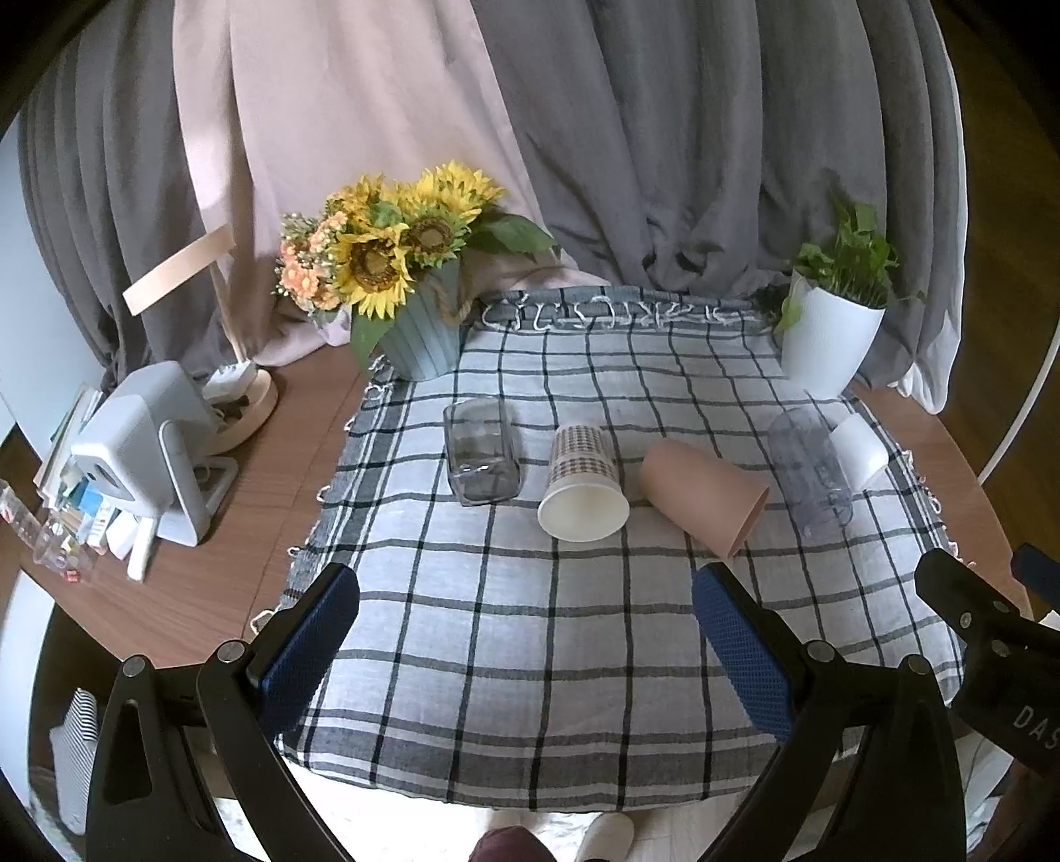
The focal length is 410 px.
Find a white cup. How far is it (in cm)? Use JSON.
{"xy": [583, 507], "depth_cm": 32.6}
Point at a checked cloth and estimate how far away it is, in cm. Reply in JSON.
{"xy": [509, 666], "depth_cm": 27.7}
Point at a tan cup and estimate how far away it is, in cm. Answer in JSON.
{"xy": [715, 501], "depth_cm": 29.2}
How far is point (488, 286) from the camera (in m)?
0.59
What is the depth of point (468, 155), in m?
0.43
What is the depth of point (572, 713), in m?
0.25
